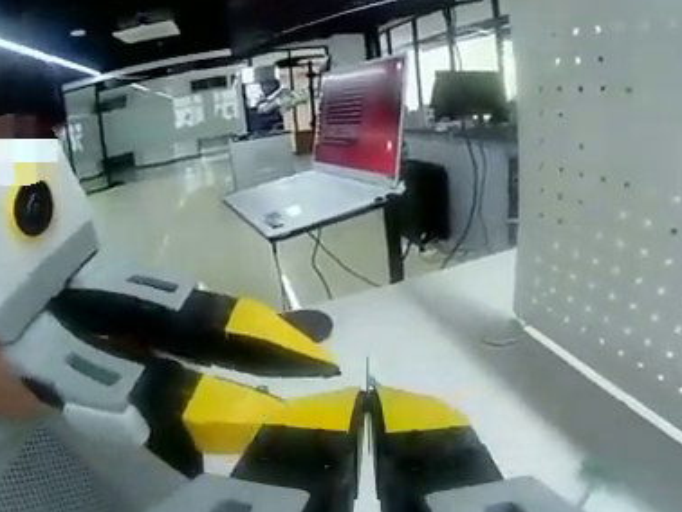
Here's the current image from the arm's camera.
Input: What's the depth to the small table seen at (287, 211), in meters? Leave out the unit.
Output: 0.65
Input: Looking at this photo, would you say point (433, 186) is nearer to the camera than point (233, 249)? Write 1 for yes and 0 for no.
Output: 1
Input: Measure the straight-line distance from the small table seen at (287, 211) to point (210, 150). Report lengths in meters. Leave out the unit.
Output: 5.49
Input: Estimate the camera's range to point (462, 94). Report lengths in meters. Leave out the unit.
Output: 2.50
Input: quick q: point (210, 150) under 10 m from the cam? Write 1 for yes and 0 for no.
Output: 1
